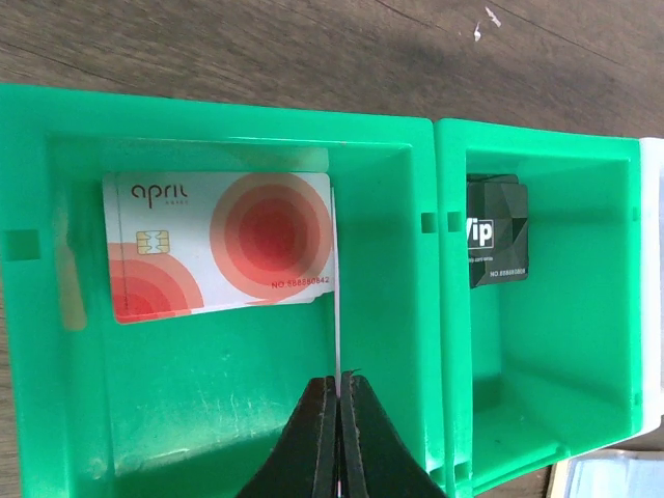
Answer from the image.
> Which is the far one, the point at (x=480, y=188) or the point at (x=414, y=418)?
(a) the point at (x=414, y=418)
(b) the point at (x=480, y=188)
b
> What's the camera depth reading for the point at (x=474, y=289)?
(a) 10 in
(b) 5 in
a
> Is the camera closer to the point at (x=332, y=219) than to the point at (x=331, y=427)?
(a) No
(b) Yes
a
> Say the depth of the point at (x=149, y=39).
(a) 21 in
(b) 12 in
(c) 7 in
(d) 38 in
c
